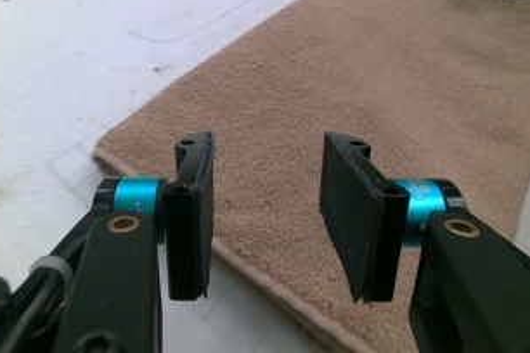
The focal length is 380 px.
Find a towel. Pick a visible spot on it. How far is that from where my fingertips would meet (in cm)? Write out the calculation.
Where the fingertips would meet: at (264, 170), depth ≈ 11.4 cm
Towel: at (420, 85), depth ≈ 27.5 cm
Forward = object depth - fingertip depth = 27.5 - 11.4 = 16.1 cm
Right of the fingertips ≈ 12.8 cm
Down from the fingertips ≈ -5.1 cm
Total distance = √(forward² + right² + down²) = √(16.1² + 12.8² + (-5.1)²) = 21.2 cm
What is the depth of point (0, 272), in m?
0.165
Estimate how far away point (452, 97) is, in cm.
26.7
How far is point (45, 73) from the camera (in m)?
0.251
